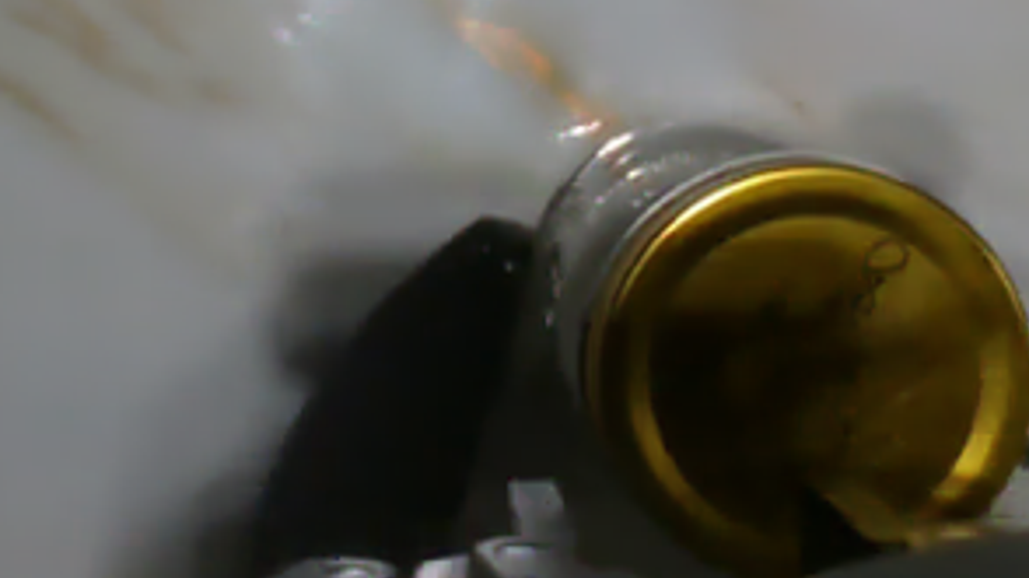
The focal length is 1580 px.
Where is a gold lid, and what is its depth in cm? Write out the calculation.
Position in the image: (810, 338)
Edges: (619, 454), (1007, 278)
Size in pixels = √((1007 - 619)² + (454 - 278)²) = 426 px
Real size ≈ 6.8 cm
Depth = focal length × real size / size in pixels = 1580 × 6.8 / 426 = 25.2 cm
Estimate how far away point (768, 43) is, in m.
0.343
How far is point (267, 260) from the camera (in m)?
0.343
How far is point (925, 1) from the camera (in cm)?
34.3
